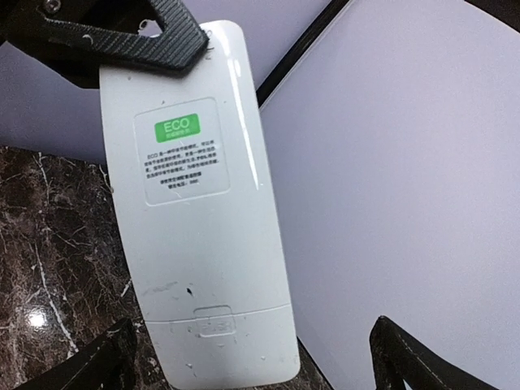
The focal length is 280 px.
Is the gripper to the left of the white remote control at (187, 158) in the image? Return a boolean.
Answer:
false
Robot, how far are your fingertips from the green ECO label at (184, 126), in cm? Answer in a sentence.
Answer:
Measured at the fingertips, my distance to the green ECO label at (184, 126) is 8 centimetres.
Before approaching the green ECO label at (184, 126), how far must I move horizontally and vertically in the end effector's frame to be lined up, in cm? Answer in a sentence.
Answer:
Aligning the claw with the green ECO label at (184, 126) in the gripper's own frame takes 2 centimetres to the left and 7 centimetres up.
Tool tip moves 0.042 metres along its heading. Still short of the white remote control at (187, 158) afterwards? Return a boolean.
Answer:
false
